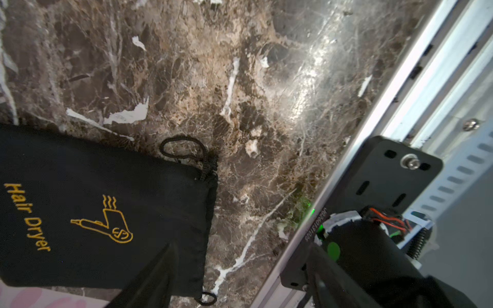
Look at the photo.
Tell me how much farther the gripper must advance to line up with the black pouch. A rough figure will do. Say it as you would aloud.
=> Three inches.
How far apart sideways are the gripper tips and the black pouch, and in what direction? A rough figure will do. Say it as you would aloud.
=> Left: six inches.
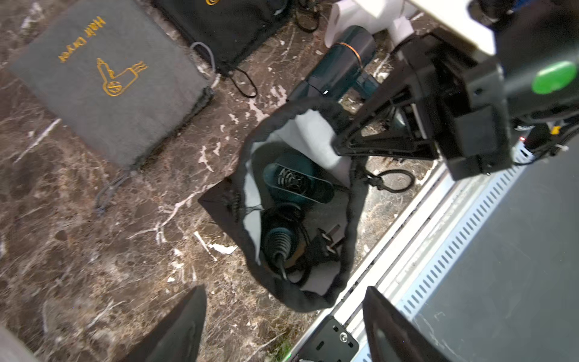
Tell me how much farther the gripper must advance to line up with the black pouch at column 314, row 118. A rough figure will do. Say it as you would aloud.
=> Four inches.
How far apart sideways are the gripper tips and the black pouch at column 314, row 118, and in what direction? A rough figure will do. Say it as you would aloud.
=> Right: one inch.
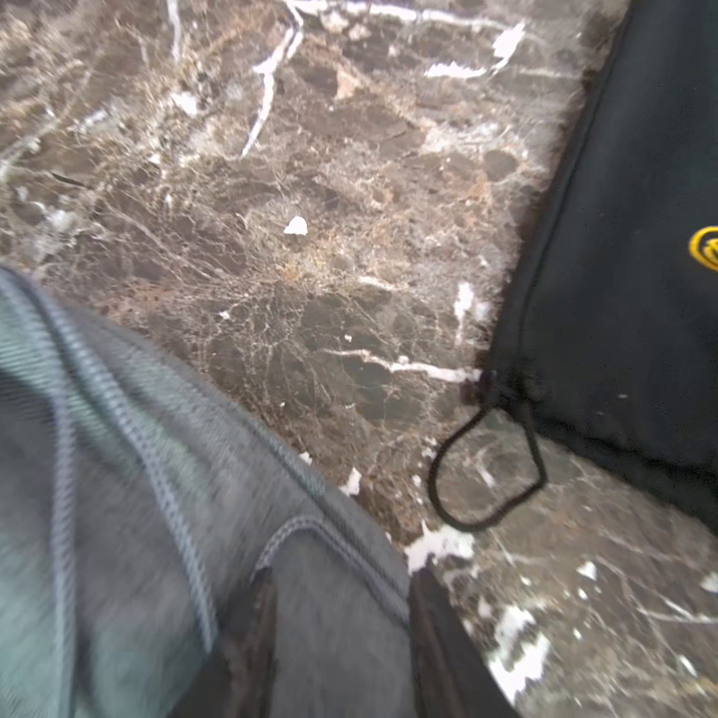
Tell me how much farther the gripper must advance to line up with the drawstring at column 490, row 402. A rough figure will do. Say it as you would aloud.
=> Three inches.
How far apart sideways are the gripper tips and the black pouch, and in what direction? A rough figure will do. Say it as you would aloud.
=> Right: six inches.
